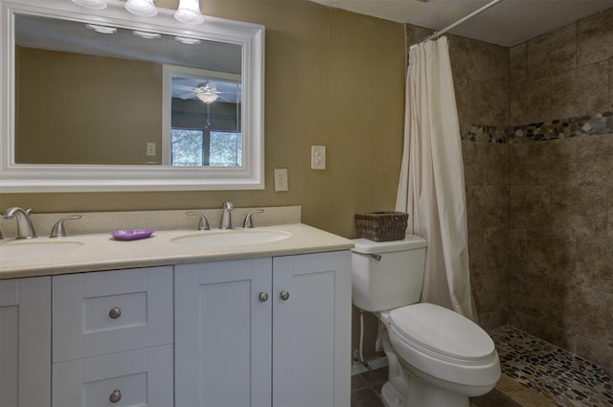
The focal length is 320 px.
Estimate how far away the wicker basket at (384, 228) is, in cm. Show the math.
Edge pixels: (354, 228), (407, 225)
True size ≈ 27.7 cm
Size in pixels = √((407 - 354)² + (228 - 225)²) = 53 px
Distance = focal length · true size / size in pixels = 320 · 27.7 / 53 = 167.2 cm
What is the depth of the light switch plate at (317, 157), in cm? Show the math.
Edge pixels: (318, 145), (318, 169)
True size ≈ 13.4 cm
Size in pixels = 169 - 145 = 24 px
Distance = focal length · true size / size in pixels = 320 · 13.4 / 24 = 178.7 cm
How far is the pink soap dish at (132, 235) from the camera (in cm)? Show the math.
Edge pixels: (111, 235), (153, 234)
True size ≈ 16.9 cm
Size in pixels = √((153 - 111)² + (235 - 234)²) = 42 px
Distance = focal length · true size / size in pixels = 320 · 16.9 / 42 = 128.8 cm
